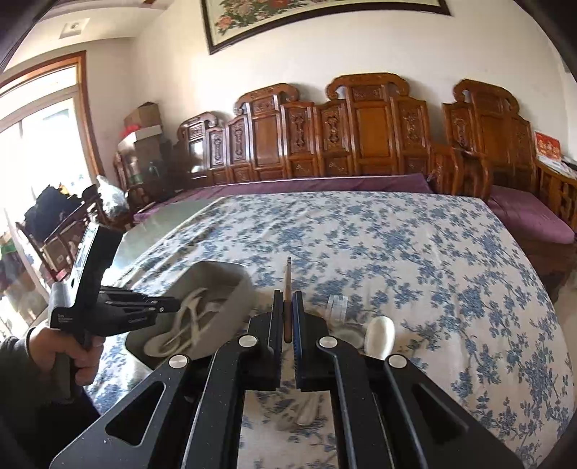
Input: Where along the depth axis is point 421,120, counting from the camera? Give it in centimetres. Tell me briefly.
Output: Estimated at 95.7 centimeters.
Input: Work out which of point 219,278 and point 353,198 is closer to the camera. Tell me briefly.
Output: Looks like point 219,278.
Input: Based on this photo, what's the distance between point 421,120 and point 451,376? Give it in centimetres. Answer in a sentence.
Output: I get 130.0 centimeters.
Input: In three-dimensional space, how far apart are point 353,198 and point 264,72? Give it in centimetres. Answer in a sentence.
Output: The distance is about 127.6 centimeters.
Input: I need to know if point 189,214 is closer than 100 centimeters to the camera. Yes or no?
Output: yes
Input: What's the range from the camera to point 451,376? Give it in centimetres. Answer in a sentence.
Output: The camera is 16.3 centimeters from point 451,376.
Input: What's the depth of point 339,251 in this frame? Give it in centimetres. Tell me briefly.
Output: Somewhere near 41.7 centimeters.
